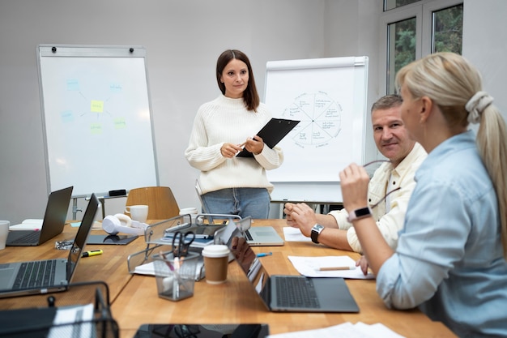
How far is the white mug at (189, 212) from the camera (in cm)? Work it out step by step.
Edge pixels: (179, 213), (198, 213)
True size across the view ≈ 9.0 cm
Size in the image = 198 - 179 = 19 px
Focal length ≈ 450 px
Distance = focal length * true size / size in the image = 450 * 9.0 / 19 = 213.2 cm
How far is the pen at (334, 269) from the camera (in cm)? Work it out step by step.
Edge pixels: (318, 269), (356, 267)
True size across the view ≈ 11.7 cm
Size in the image = sqrt((356 - 318)^2 + (269 - 267)^2) = 38 px
Distance = focal length * true size / size in the image = 450 * 11.7 / 38 = 138.6 cm
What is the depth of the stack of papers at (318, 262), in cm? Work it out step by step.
Edge pixels: (294, 267), (369, 270)
True size across the view ≈ 23.7 cm
Size in the image = sqrt((369 - 294)^2 + (270 - 267)^2) = 75 px
Distance = focal length * true size / size in the image = 450 * 23.7 / 75 = 142.2 cm
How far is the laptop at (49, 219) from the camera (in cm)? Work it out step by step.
Edge pixels: (7, 246), (72, 186)
True size across the view ≈ 38.9 cm
Size in the image = sqrt((72 - 7)^2 + (246 - 186)^2) = 88 px
Distance = focal length * true size / size in the image = 450 * 38.9 / 88 = 198.9 cm
